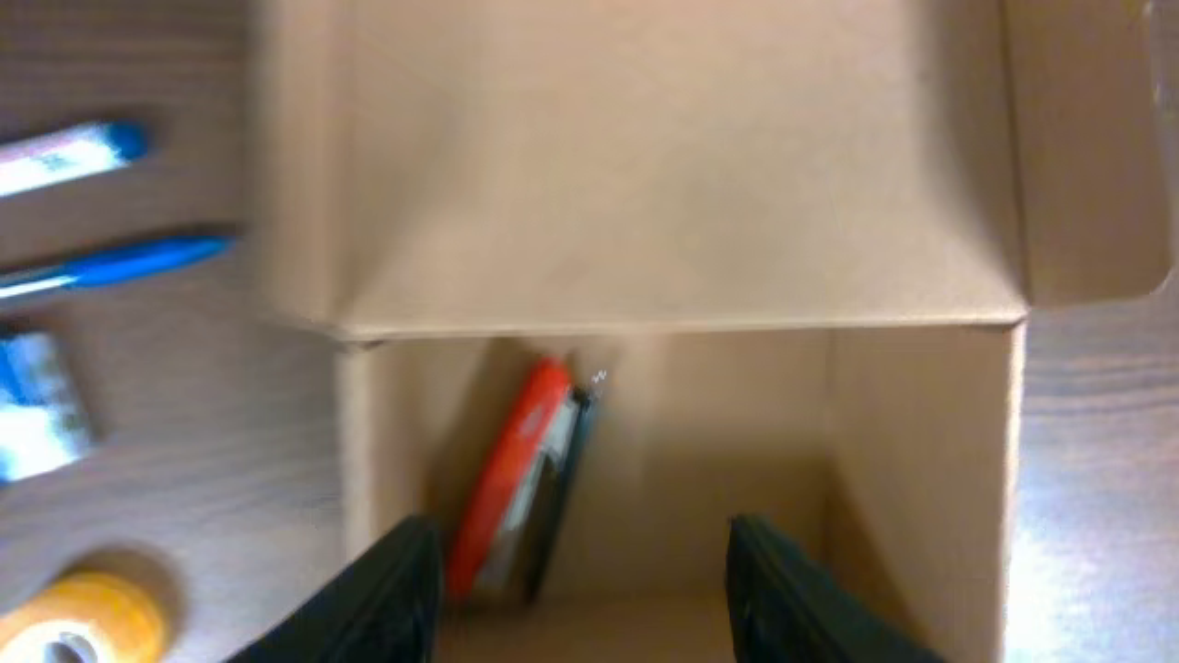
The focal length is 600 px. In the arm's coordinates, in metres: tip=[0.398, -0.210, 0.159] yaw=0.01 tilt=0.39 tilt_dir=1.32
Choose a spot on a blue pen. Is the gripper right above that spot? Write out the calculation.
Blue pen: pixel (124, 264)
Spot straight below the gripper: (549, 389)
Gap right in the picture ~ -0.163 m
Gap up in the picture ~ 0.048 m
Picture right, in the arm's axes = (cos(yaw), sin(yaw)) = (cos(0.01), sin(0.01)) = (1.000, 0.010)
Picture up, in the arm's axes = (-sin(yaw), cos(yaw)) = (-0.010, 1.000)
Move = gap right * picture right + gap up * picture up = -0.163 * (1.000, 0.010) + 0.048 * (-0.010, 1.000) = (-0.163, 0.046) m
New position = tip + move = (0.398, -0.210) + (-0.163, 0.046) = (0.235, -0.164) m
Distance to move = sqrt((-0.163)**2 + 0.046**2) = 0.169 m
Lined up (within 0.02 m)? 0.169 >= 0.02, so no
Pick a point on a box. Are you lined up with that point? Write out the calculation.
Box: pixel (759, 196)
Spot straight below the gripper: (549, 389)
Gap right in the picture ~ 0.055 m
Gap up in the picture ~ 0.066 m
Picture right, in the arm's axes = (cos(yaw), sin(yaw)) = (cos(0.01), sin(0.01)) = (1.000, 0.010)
Picture up, in the arm's axes = (-sin(yaw), cos(yaw)) = (-0.010, 1.000)
Move = gap right * picture right + gap up * picture up = 0.055 * (1.000, 0.010) + 0.066 * (-0.010, 1.000) = (0.054, 0.067) m
New position = tip + move = (0.398, -0.210) + (0.054, 0.067) = (0.452, -0.143) m
Distance to move = sqrt(0.054**2 + 0.067**2) = 0.086 m
Lined up (within 0.02 m)? 0.086 >= 0.02, so no
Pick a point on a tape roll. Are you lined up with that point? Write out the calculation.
Tape roll: pixel (93, 619)
Spot straight below the gripper: (549, 389)
Gap right in the picture ~ -0.178 m
Gap up in the picture ~ -0.092 m
Picture right, in the arm's axes = (cos(yaw), sin(yaw)) = (cos(0.01), sin(0.01)) = (1.000, 0.010)
Picture up, in the arm's axes = (-sin(yaw), cos(yaw)) = (-0.010, 1.000)
Move = gap right * picture right + gap up * picture up = -0.178 * (1.000, 0.010) + (-0.092) * (-0.010, 1.000) = (-0.177, -0.094) m
New position = tip + move = (0.398, -0.210) + (-0.177, -0.094) = (0.221, -0.304) m
Distance to move = sqrt((-0.177)**2 + (-0.094)**2) = 0.200 m
Lined up (within 0.02 m)? 0.200 >= 0.02, so no
